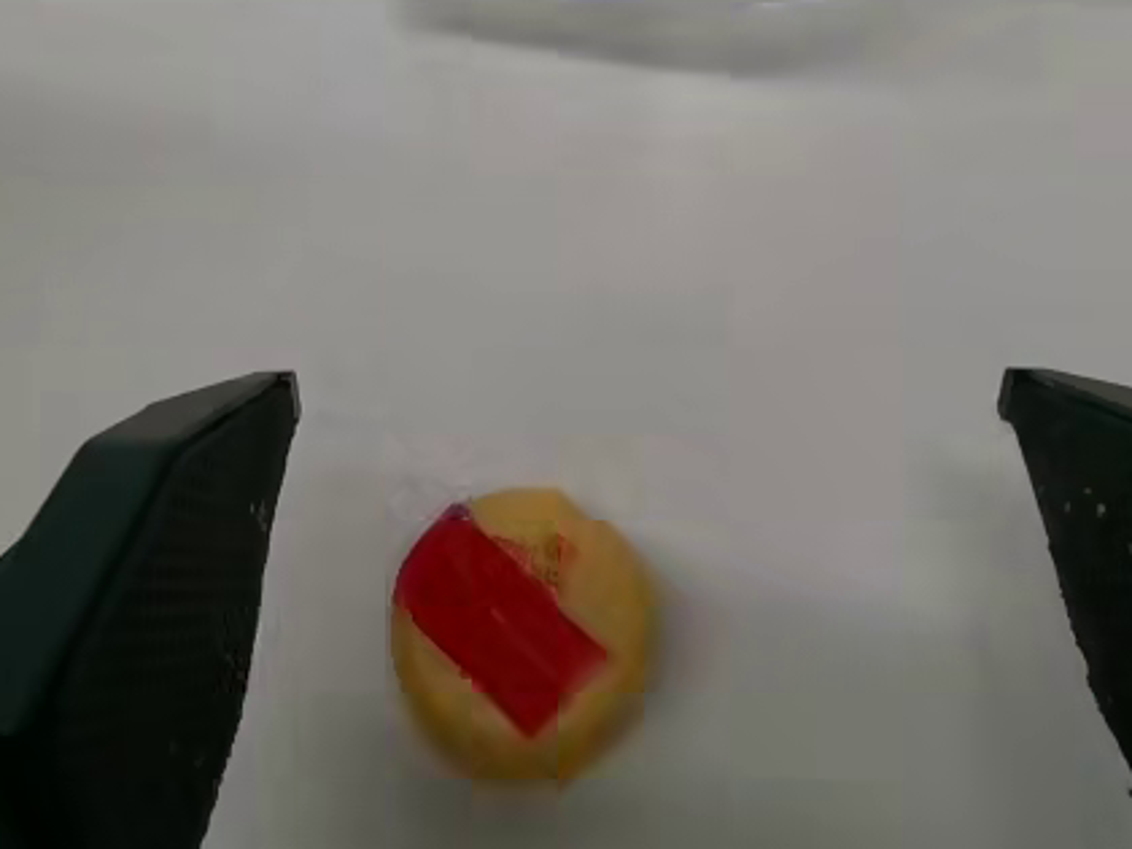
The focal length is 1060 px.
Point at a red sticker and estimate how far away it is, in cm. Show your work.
Location: (499, 626)
Edges: (418, 544), (569, 694)
Span in the image = sqrt((569 - 418)**2 + (694 - 544)**2) = 213 px
Actual span ~ 2.1 cm
Depth = focal length * actual span / span in the image = 1060 * 2.1 / 213 = 10.5 cm
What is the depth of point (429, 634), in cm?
10.2
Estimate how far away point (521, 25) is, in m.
0.168
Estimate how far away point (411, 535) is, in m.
0.111
